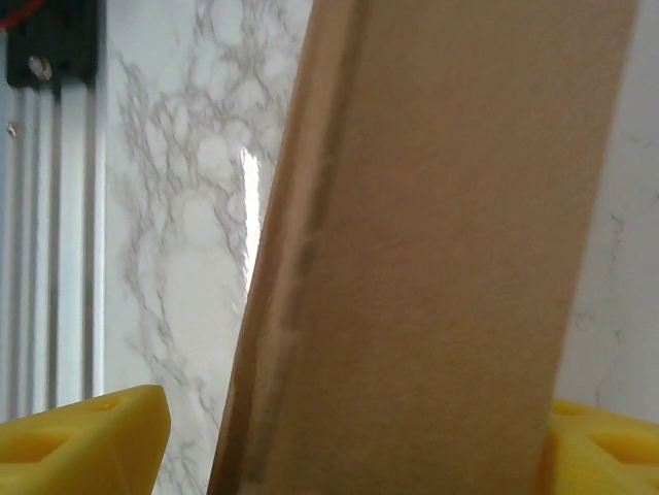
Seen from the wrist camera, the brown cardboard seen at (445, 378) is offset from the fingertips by 0.8 inches right.
